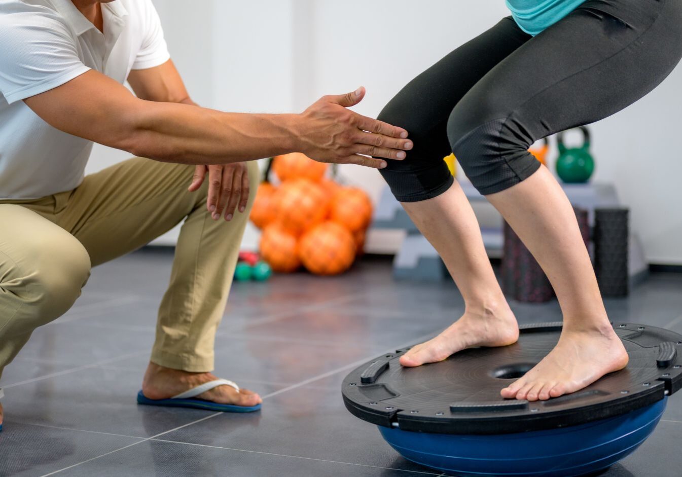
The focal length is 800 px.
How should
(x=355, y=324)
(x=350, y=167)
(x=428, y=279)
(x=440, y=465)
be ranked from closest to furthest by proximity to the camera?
(x=440, y=465) → (x=355, y=324) → (x=428, y=279) → (x=350, y=167)

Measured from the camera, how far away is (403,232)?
4633mm

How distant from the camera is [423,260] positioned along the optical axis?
154 inches

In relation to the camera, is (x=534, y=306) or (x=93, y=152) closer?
(x=534, y=306)

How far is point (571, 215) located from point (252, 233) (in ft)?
12.0

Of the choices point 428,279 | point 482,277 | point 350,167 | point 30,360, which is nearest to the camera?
point 482,277

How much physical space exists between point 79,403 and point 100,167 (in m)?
3.51

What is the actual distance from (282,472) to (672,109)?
10.6 ft

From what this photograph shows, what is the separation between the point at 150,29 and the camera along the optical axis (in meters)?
1.95

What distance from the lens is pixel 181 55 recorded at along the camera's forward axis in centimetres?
503

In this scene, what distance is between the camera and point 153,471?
148cm

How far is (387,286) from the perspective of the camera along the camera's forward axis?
379 cm

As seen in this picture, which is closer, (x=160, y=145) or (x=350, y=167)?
(x=160, y=145)

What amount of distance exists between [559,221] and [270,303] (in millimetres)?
2220

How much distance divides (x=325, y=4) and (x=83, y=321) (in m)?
2.55

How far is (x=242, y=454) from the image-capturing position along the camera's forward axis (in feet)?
5.13

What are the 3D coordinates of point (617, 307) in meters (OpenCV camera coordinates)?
(1.07, 0.27, 3.11)

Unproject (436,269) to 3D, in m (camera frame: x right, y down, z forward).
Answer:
(0.46, 0.15, 3.88)

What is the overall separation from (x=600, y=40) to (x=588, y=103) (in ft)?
0.34

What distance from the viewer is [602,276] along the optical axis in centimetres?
337

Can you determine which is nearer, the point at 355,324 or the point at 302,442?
the point at 302,442

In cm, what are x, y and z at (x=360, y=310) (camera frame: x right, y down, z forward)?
(8, 29, 318)

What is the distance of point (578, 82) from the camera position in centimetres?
130
